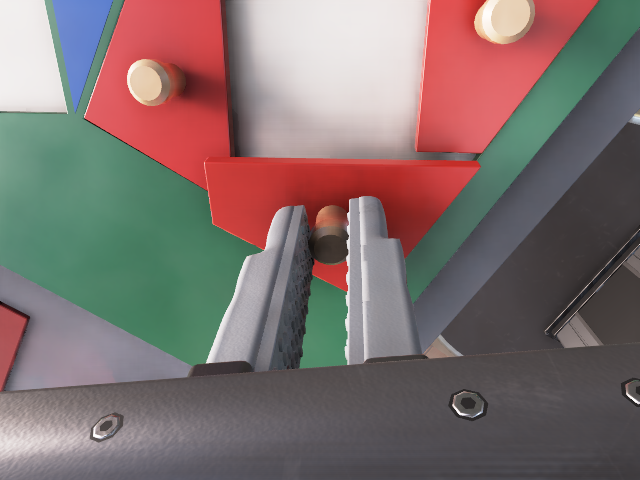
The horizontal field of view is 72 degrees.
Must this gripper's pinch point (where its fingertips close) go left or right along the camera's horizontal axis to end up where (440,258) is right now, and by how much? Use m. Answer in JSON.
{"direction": "right", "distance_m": 0.046}

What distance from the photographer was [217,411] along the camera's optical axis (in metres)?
0.063

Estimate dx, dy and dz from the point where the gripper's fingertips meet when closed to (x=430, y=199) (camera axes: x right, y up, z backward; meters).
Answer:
(0.034, 0.010, -0.001)

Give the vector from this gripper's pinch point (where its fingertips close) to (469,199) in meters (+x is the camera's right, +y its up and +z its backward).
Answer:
(0.055, 0.011, -0.021)

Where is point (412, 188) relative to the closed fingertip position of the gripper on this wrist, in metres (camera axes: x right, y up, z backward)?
(0.028, 0.013, 0.001)

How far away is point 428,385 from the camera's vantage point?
0.060 m

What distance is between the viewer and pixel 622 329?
2.033ft

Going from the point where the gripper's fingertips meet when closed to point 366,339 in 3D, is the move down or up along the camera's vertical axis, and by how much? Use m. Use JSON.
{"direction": "down", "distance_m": 0.024}

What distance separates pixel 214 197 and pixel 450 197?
83mm

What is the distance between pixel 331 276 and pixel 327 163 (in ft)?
0.152

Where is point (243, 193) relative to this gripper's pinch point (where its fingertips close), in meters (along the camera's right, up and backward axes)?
(-0.031, 0.012, -0.004)

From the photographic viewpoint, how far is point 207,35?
0.159 meters

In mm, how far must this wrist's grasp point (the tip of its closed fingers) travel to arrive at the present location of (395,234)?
25

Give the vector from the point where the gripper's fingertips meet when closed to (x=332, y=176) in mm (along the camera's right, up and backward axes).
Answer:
(0, 17, 1)

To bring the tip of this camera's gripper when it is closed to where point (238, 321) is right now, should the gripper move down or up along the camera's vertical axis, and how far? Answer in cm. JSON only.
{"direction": "down", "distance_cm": 2.3}

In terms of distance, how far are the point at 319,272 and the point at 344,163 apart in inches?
1.79

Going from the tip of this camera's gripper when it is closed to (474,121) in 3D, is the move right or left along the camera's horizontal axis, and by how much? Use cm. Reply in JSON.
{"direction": "right", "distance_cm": 5.2}

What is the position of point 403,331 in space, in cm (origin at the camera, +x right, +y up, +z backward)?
(1.7, -1.8, -8.8)

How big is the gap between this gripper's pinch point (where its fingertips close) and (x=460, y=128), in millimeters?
61

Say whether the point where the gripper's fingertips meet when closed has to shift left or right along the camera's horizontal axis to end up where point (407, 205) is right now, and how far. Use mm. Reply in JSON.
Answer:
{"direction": "right", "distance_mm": 27}
